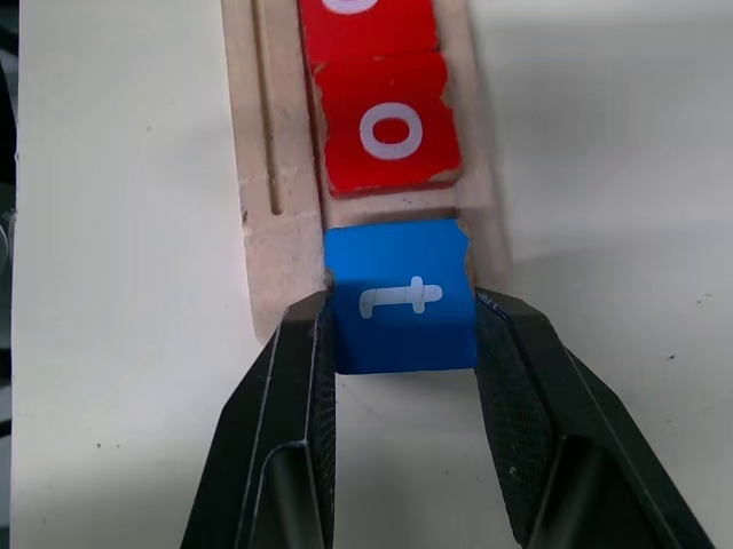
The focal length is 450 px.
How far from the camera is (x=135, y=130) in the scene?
118 mm

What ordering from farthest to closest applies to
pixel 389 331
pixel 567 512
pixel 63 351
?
pixel 63 351 → pixel 389 331 → pixel 567 512

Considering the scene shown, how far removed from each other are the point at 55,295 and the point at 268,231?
0.058m

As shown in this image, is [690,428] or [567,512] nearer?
[567,512]

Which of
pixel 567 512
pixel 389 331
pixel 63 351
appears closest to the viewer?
pixel 567 512

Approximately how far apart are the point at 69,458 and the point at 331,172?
0.097 m

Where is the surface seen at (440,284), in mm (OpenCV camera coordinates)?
(16, 2, 93)

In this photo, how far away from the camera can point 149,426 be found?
11.2 centimetres

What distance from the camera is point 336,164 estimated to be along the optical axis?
0.106 m

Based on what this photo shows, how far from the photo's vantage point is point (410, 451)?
10.4 cm

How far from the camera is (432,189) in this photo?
112 mm

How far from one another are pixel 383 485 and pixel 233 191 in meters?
0.080

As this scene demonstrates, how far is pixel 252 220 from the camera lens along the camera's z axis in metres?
0.112

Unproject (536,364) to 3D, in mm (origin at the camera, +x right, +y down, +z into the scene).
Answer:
(26, 14, 68)

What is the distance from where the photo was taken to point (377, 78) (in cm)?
10.7

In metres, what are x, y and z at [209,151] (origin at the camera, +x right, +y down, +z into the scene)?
(-0.039, -0.032, 0.117)

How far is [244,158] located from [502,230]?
67mm

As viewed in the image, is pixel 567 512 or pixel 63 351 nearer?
pixel 567 512

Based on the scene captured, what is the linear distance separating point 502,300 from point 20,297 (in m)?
0.118

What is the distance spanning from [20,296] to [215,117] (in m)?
0.068

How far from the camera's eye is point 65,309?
11.5 cm

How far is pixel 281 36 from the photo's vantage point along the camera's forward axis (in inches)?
4.51

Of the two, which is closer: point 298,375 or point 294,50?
point 298,375
